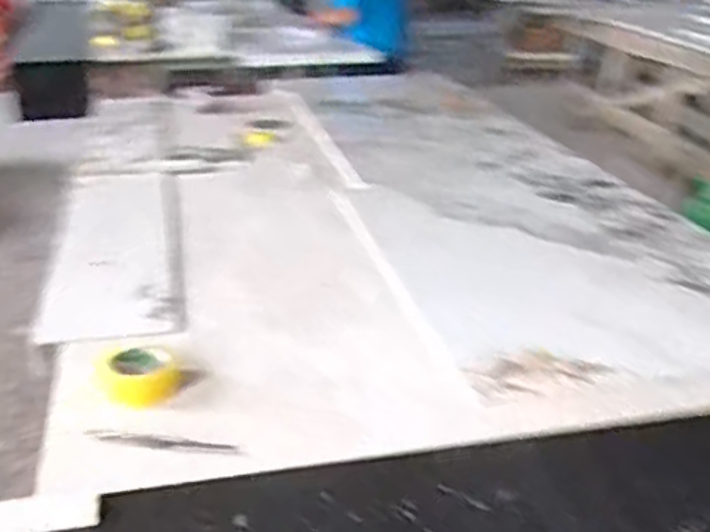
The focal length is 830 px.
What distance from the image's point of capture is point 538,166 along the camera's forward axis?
82.44 inches

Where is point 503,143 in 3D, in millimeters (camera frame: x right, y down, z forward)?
(405, -335, 2280)

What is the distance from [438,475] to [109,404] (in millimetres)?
440

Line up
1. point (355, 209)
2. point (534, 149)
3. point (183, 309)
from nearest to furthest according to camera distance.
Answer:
point (183, 309) → point (355, 209) → point (534, 149)

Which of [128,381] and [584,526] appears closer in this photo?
[584,526]

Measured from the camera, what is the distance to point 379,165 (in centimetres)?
215.6

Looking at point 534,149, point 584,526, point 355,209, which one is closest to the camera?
point 584,526

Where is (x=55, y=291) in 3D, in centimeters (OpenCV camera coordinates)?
(-56.3, 4.8, 156.1)

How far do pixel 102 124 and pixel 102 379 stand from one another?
186.3 cm

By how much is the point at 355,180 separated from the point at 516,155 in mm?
454

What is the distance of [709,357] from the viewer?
4.218 feet

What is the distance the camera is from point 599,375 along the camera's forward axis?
3.997ft

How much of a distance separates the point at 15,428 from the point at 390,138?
1.493m

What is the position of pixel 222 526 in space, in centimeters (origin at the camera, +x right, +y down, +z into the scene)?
(-14.5, 28.6, 91.3)

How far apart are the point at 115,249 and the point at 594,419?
942mm

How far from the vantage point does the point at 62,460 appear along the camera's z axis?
3.281 feet

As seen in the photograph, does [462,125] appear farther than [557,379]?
Yes

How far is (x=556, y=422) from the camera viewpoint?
112.5 cm

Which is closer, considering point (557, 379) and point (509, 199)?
point (557, 379)

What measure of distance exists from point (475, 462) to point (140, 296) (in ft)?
2.152

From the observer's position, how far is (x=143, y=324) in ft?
4.509

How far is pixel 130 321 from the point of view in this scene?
1377 mm

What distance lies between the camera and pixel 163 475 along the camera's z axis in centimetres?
100.0
